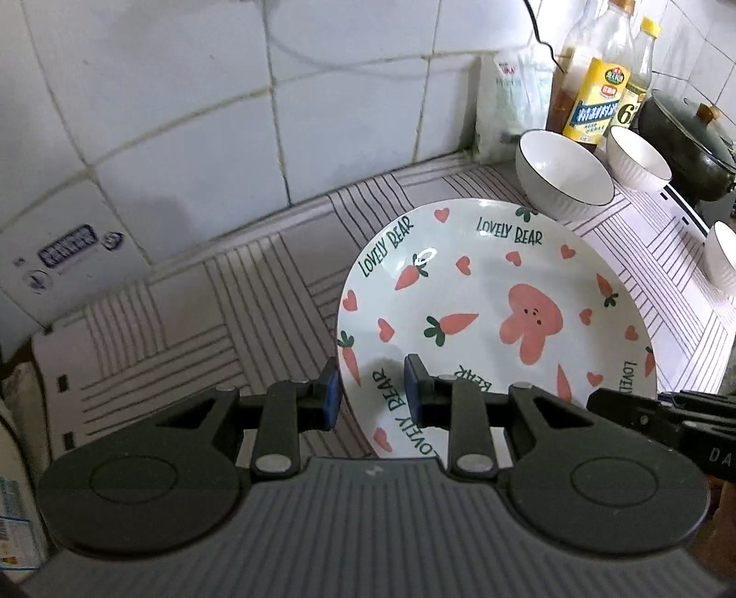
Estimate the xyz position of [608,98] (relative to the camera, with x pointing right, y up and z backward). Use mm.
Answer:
(305, 244, -311)

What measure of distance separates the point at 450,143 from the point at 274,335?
0.981ft

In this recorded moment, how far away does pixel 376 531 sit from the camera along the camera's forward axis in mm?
44

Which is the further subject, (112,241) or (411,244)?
(112,241)

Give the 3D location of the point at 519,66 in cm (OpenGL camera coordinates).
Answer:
(15.7, 23.6, -28.4)

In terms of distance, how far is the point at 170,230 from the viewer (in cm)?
27.7

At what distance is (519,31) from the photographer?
27.7cm

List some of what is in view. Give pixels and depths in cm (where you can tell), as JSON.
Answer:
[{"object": "dark pot", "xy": [685, 142]}, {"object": "plastic packet", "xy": [511, 96], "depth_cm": 29.8}]

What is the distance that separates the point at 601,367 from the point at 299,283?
234 millimetres

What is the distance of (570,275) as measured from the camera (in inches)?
8.04

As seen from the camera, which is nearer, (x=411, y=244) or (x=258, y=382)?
(x=411, y=244)

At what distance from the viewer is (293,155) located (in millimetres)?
294

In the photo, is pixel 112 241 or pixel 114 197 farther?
pixel 112 241

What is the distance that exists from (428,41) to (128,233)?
1.068ft

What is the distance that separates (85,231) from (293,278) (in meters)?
0.20

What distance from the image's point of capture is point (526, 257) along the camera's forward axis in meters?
0.21

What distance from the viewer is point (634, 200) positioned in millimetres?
375

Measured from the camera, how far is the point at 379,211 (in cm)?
32.3
